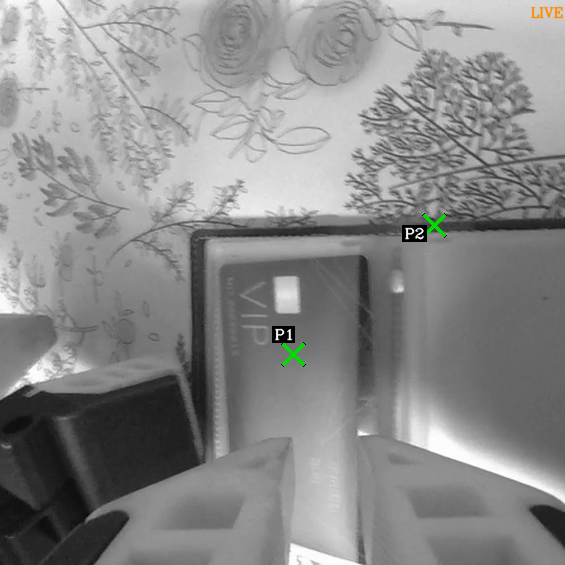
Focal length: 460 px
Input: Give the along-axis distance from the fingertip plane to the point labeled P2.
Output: 4.7 cm.
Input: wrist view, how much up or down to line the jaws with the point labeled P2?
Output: A correction of 3.4 cm up.
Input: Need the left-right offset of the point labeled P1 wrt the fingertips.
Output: Approximately 0.9 cm left.
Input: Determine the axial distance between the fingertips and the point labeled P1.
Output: Estimated 4.7 cm.
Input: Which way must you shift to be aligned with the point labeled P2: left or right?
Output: Right, I think.
